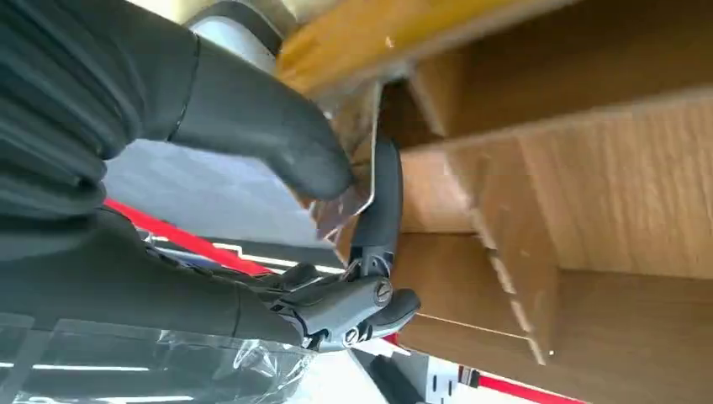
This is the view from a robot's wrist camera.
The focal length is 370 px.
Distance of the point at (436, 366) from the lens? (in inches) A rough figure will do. Depth: 47in.
